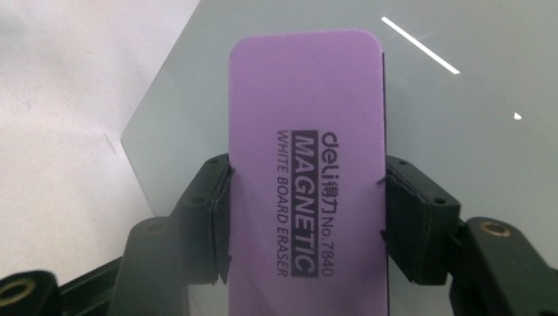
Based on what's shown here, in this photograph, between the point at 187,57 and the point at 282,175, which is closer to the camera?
the point at 282,175

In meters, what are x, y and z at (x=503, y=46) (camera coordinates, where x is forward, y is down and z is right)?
(0.096, -0.038, 0.076)

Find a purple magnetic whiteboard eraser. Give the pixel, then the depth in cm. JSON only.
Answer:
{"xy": [309, 163], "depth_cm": 7.9}

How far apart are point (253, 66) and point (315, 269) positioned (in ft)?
0.196

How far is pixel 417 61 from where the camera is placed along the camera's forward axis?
0.111 m

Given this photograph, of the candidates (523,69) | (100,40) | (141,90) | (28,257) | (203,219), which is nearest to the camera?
(203,219)

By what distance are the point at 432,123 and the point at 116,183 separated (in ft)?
0.661

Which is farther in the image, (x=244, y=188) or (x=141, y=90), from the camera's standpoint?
(x=141, y=90)

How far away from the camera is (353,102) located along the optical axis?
78 mm

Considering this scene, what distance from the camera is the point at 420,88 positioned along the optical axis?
0.110 meters

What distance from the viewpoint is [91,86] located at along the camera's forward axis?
0.822 feet

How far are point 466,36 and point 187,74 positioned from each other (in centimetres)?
15.0

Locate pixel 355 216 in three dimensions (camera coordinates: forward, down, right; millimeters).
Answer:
(77, 16, 21)

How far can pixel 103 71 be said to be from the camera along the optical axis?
0.877 feet

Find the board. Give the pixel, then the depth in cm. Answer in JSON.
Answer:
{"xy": [461, 99], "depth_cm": 10.3}

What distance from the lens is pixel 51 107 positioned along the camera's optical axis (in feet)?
0.731

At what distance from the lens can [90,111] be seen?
234mm

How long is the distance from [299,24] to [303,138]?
84 mm

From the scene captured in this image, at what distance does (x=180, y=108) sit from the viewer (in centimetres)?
18.5
